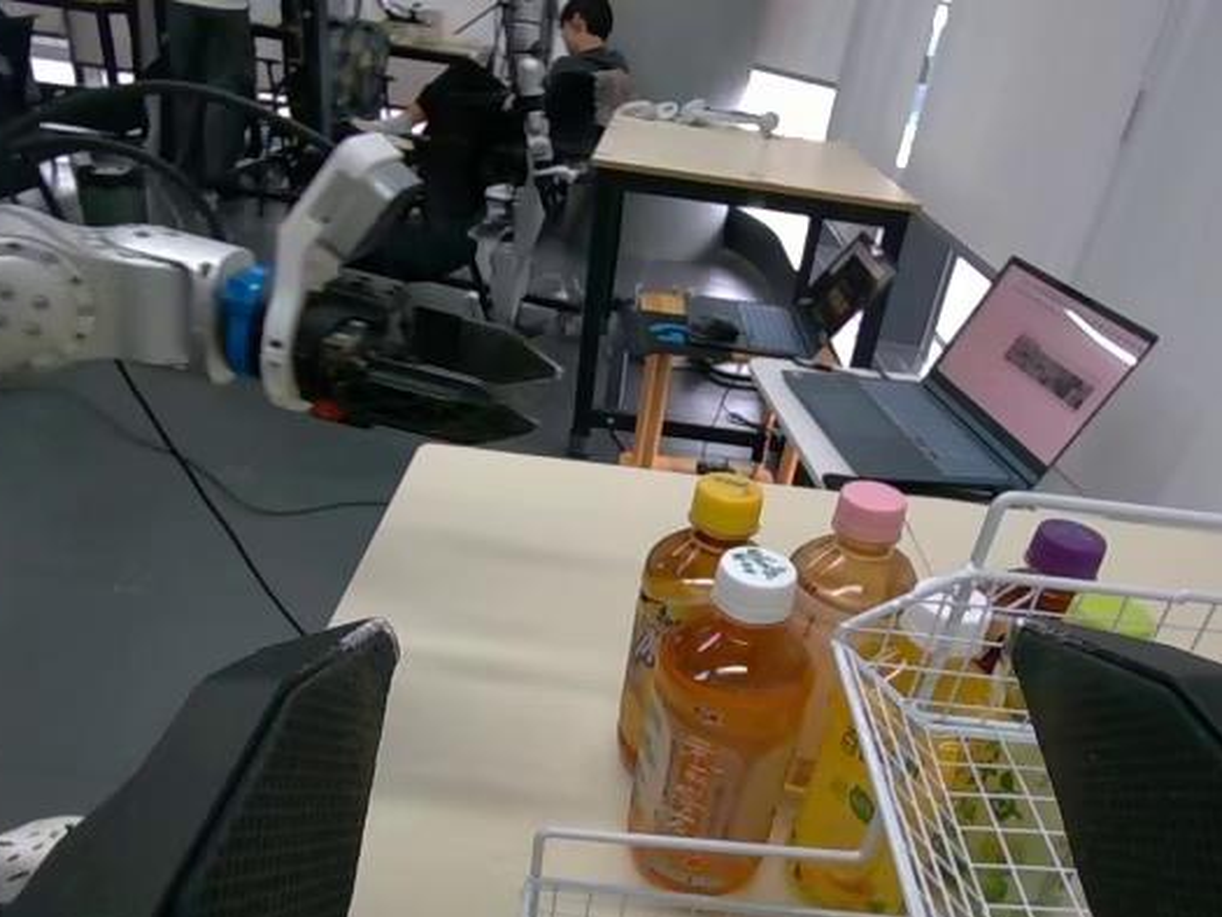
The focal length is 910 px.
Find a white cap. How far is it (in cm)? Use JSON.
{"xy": [757, 576], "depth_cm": 35.2}
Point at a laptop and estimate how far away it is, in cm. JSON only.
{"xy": [1041, 354], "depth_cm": 108.3}
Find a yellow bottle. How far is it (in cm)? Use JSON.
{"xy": [855, 569], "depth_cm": 41.6}
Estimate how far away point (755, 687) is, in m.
0.358
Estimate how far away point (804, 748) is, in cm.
41.9
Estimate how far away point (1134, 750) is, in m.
0.080
